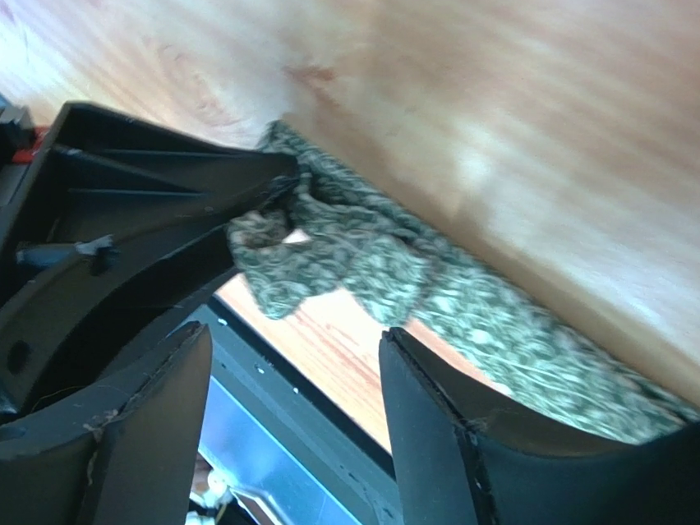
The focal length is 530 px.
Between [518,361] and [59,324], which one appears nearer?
[59,324]

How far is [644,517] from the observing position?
4.2 cm

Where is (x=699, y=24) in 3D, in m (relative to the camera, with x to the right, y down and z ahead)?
(0.059, -0.041, 0.097)

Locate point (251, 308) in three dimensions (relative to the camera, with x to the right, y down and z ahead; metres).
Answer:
(-0.060, 0.028, 0.318)

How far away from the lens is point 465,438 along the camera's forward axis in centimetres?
7.4

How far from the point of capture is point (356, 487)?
1.224 feet

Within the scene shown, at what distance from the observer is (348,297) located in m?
0.231

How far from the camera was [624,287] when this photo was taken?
5.43 inches

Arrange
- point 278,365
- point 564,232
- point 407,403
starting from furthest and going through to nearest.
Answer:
point 278,365 > point 564,232 > point 407,403

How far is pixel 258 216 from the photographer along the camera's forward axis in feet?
0.573

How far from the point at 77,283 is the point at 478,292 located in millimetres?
116

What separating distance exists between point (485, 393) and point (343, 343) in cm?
17.1

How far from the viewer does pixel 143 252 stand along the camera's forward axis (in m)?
0.143

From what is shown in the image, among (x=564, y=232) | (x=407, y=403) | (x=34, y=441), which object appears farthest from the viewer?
(x=564, y=232)

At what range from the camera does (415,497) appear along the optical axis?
10.3cm

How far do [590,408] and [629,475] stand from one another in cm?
13.0

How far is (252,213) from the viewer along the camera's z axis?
0.173 m

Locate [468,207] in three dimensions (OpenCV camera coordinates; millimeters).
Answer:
(33, -16, 156)

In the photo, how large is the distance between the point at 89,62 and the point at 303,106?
0.539 ft

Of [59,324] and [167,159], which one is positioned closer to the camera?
[59,324]

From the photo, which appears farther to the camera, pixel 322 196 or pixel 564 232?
pixel 322 196

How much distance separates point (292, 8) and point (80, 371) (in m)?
0.125

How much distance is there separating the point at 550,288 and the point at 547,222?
2.2cm
